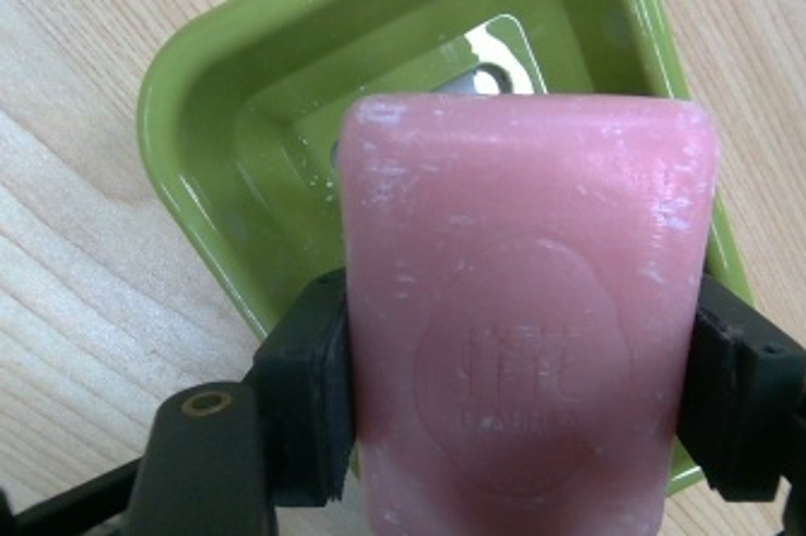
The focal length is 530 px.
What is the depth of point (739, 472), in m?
0.072
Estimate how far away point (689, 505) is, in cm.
17.1
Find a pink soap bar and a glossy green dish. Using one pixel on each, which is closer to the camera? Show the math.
Pink soap bar: at (525, 198), depth ≈ 6.6 cm
Glossy green dish: at (256, 78), depth ≈ 9.5 cm
Compare the depths: 6.6 < 9.5
Answer: pink soap bar
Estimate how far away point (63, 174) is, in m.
0.117
